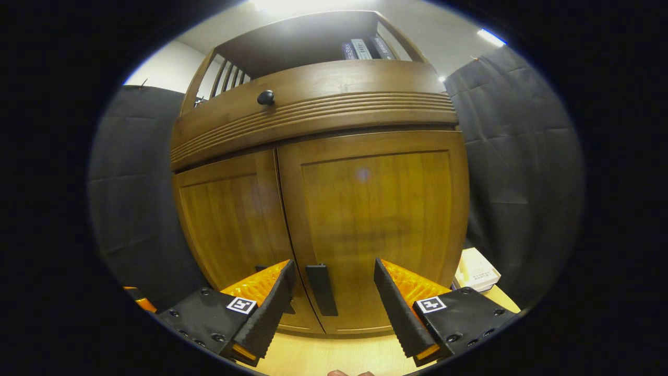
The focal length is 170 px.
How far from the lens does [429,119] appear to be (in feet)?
0.645

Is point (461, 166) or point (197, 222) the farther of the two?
point (197, 222)

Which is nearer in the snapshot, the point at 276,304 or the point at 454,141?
the point at 276,304

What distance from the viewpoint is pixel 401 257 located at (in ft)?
0.751

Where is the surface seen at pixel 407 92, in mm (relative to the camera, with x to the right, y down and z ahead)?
(109, -171, 195)

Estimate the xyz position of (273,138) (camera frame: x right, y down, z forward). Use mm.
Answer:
(-90, -88, 220)

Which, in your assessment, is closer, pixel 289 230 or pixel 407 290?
pixel 407 290

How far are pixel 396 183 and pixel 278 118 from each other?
7.86 inches

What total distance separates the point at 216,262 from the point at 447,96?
56.9 centimetres

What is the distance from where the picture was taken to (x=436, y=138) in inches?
7.68

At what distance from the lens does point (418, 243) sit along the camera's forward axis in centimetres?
22.2

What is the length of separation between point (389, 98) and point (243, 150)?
23.9 cm

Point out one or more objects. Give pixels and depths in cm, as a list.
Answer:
- shoe cabinet [318,172]: 22.1 cm

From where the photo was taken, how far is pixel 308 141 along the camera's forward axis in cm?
21.8

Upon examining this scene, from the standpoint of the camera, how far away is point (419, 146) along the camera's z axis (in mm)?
201

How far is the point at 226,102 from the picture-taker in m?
0.219

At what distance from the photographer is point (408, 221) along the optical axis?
8.59 inches

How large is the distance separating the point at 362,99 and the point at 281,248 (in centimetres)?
28.2
